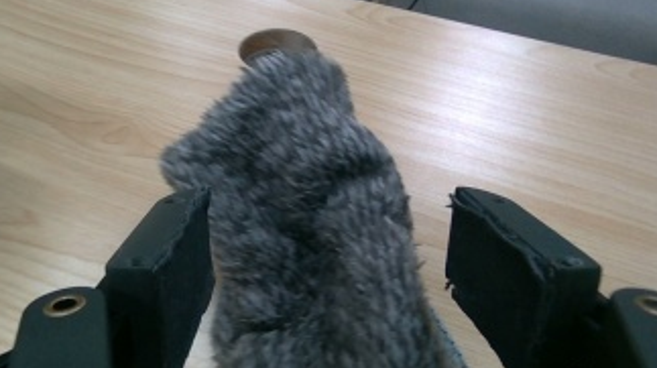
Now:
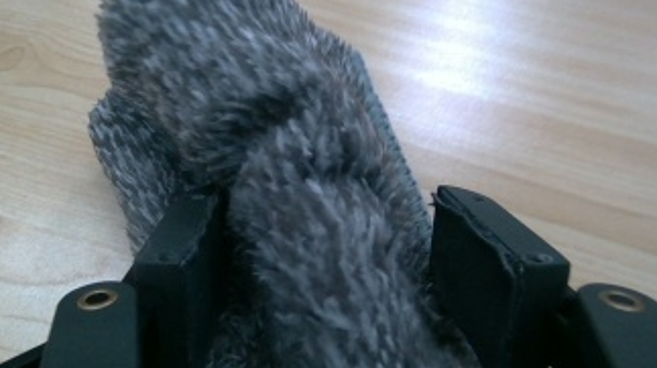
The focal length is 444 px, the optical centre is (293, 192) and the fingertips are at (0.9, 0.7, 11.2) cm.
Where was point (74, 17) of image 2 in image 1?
[163, 103]
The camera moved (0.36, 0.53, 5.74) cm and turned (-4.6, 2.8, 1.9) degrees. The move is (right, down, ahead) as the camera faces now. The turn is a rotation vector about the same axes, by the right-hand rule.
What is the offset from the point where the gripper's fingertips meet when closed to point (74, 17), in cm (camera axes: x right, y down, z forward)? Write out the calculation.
Match in image 1: (163, 103)
Lens distortion: small
With the camera's turn undone = (163, 103) rotated by (4.6, -2.8, -1.9) degrees = (133, 68)
Disparity in x = 133 - 74 = 59 px
Pixels from centre = 133 - 293 = -160 px
Depth = (focal length * move right - pixels from centre * move ahead) / disparity = (444 * 0.36 - (-160) * 5.74) / 59 = (159.84 - (-918.4)) / 59 = 1078.24 / 59 = 18.3 cm
Right of the camera = (x - centre x) * depth / focal length = (74 - 293) * 18.3 / 444 = -9.0 cm
Down from the camera = (y - centre y) * depth / focal length = (17 - 192) * 18.3 / 444 = -7.2 cm
From the fingertips = (right, down, depth) - fingertips = (-9.0, -7.2, 18.3) - (0.9, 0.7, 11.2) = (-9.9, -7.9, 7.1) cm
Is that point where the fingertips would close? no
